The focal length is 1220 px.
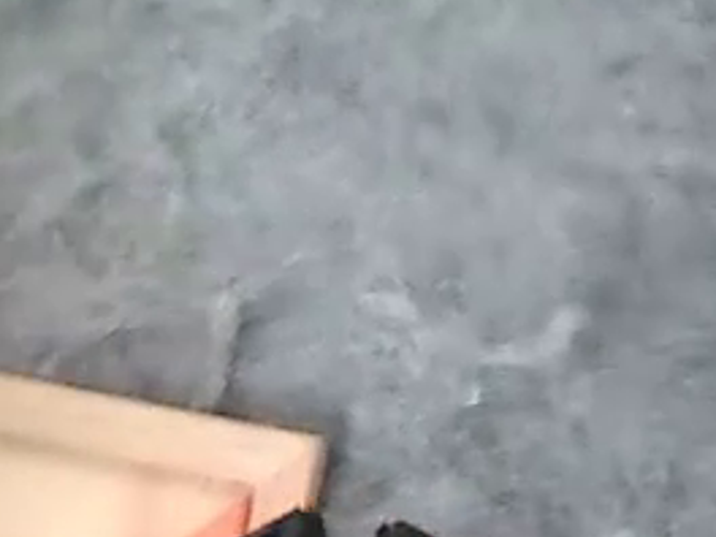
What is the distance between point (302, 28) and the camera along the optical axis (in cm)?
23.4

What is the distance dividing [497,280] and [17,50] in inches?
4.04

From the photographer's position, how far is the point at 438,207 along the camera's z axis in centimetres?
22.4

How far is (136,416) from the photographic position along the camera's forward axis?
21.8cm

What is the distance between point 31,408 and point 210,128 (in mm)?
61

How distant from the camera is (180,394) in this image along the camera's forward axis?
22.6 centimetres

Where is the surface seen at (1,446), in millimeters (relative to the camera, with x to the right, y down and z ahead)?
(-66, 33, 228)

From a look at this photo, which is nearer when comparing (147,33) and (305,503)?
(305,503)

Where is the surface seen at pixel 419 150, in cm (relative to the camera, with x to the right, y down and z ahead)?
(1.1, -2.2, 22.6)

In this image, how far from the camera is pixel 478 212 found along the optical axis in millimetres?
223

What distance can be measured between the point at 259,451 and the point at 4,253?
64 millimetres

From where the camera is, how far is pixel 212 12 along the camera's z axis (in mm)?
237

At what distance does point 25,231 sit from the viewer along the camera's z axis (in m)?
0.236

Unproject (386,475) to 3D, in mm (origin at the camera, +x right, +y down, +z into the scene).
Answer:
(5, 37, 218)

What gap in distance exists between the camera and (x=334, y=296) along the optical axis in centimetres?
22.4

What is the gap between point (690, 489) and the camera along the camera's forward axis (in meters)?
0.209

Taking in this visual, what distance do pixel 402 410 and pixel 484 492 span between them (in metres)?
0.021

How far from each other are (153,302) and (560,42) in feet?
0.292

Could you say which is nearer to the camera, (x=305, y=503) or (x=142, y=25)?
(x=305, y=503)

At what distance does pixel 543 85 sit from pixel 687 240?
0.126 feet

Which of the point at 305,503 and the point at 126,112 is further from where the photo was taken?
the point at 126,112
